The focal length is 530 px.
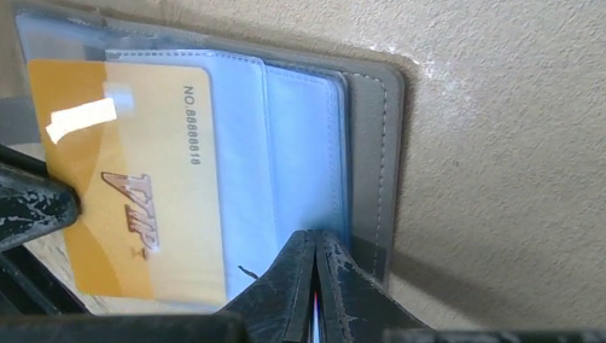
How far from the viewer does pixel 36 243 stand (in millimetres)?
286

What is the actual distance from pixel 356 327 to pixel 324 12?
0.082 metres

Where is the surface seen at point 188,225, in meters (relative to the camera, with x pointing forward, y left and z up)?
(0.166, 0.035, -0.017)

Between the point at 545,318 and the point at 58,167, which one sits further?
the point at 58,167

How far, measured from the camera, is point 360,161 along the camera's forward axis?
13.4 centimetres

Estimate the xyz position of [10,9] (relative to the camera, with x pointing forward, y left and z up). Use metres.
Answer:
(0.214, 0.119, 0.066)

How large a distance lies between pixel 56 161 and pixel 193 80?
0.057 m

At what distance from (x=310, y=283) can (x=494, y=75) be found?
59 mm

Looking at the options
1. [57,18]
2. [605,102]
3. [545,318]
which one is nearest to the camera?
[605,102]

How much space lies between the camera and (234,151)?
0.484ft

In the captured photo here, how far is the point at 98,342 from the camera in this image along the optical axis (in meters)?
0.033

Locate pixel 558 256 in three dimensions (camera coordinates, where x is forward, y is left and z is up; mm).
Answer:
(118, -59, -20)

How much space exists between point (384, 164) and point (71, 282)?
21.2 cm

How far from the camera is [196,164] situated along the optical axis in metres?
0.154

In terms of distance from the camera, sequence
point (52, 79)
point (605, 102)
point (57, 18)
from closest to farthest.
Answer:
point (605, 102)
point (52, 79)
point (57, 18)

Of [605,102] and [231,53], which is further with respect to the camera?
[231,53]

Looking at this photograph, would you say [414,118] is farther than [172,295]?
No

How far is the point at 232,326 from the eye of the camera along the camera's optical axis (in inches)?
1.37

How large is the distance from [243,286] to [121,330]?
139mm

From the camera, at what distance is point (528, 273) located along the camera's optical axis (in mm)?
124

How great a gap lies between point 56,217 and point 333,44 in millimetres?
102

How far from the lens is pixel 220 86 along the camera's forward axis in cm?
14.1

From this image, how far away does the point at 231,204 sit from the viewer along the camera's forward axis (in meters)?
0.157
